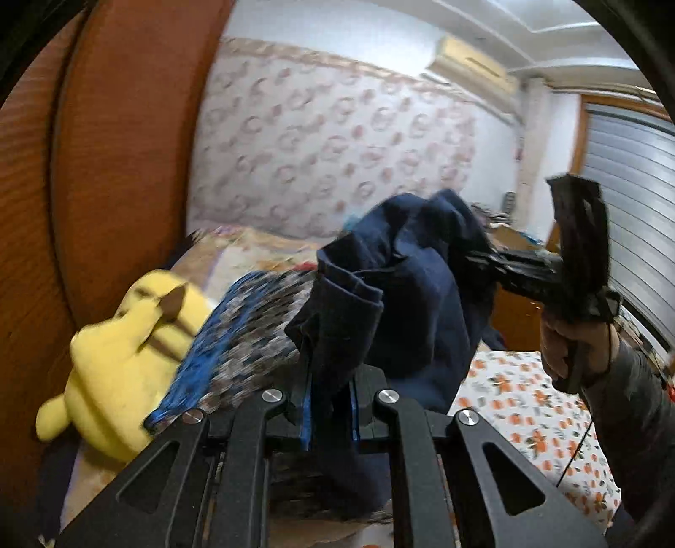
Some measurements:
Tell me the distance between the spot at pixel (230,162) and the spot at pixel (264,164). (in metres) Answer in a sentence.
The distance is about 0.27 m.
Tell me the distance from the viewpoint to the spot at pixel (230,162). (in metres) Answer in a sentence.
I'd say 1.72 m.
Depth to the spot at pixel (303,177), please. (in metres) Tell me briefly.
1.85 m, roughly.
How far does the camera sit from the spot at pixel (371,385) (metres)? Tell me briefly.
0.08 m or so.
